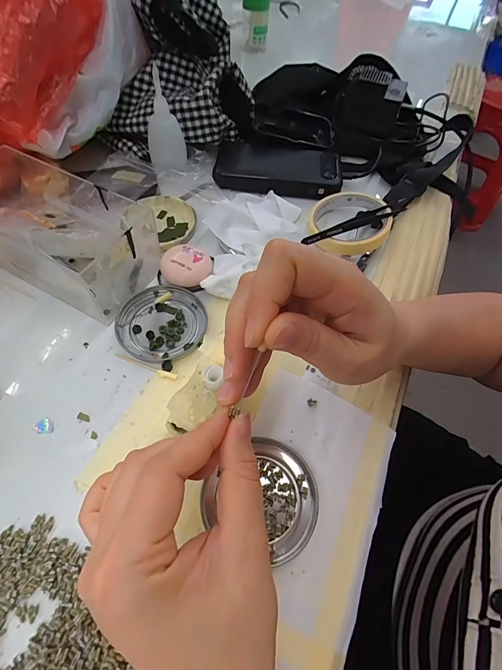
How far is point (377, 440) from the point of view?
26.4 centimetres

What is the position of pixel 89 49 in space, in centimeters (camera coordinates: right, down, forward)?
(-17.2, -30.3, 35.4)

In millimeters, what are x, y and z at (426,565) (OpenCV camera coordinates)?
(155, 203, 294)

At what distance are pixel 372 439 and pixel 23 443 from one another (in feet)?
0.87

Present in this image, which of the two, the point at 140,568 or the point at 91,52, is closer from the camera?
the point at 140,568

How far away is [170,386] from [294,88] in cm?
49.2

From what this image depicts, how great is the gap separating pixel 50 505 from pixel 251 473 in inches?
6.50

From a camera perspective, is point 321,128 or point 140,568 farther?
point 321,128

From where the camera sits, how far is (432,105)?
524mm

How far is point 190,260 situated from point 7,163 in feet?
0.68

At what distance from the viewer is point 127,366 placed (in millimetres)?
284

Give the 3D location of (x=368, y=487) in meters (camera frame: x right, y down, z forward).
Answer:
(0.087, 0.113, 0.247)

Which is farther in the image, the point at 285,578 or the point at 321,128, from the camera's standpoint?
the point at 321,128

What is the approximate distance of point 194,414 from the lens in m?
0.23

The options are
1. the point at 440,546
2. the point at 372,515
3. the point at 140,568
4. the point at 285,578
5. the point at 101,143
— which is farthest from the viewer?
the point at 101,143

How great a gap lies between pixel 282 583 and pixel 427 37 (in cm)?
112.3

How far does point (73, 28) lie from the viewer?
0.32m

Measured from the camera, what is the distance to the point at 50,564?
0.21 m

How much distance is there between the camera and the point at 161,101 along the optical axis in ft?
1.19

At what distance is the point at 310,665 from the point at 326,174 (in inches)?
17.43

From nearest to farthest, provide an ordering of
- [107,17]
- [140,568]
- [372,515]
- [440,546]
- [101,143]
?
[140,568], [372,515], [440,546], [107,17], [101,143]

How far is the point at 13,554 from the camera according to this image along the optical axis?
209 mm

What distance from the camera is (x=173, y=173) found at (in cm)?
41.5
